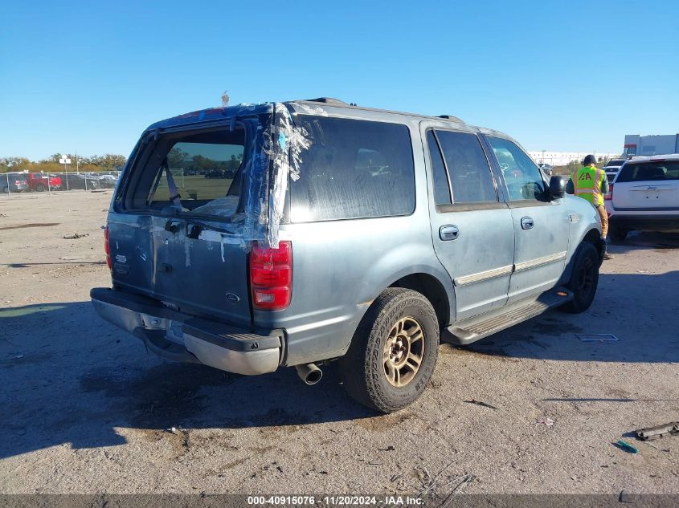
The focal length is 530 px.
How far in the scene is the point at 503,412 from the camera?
12.4 ft

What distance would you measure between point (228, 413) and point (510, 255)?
8.90 feet

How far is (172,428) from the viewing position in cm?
358

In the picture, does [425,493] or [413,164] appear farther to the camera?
[413,164]

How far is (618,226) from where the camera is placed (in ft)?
37.8

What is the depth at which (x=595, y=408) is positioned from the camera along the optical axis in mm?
3816

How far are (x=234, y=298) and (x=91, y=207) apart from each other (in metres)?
22.9

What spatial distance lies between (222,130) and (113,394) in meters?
2.22

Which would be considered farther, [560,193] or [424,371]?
[560,193]

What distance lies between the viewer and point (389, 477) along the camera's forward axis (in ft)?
9.84

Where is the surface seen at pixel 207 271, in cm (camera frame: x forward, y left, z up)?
(328, 82, -11)

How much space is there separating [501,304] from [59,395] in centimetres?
372

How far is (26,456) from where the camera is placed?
3236 millimetres

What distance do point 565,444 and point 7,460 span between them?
11.3ft

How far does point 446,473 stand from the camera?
302 cm

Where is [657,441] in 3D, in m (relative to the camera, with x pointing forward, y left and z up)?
(3.35, -2.02, -1.20)

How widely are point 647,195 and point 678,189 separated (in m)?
0.56

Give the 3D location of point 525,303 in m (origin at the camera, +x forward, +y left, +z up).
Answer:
(5.14, -1.81, -0.49)

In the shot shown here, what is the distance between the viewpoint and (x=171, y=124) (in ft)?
12.8

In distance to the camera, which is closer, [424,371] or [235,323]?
[235,323]

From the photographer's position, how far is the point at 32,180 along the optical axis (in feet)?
133

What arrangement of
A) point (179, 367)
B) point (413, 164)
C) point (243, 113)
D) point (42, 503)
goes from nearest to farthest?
1. point (42, 503)
2. point (243, 113)
3. point (413, 164)
4. point (179, 367)

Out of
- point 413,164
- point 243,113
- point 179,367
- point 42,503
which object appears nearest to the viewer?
point 42,503
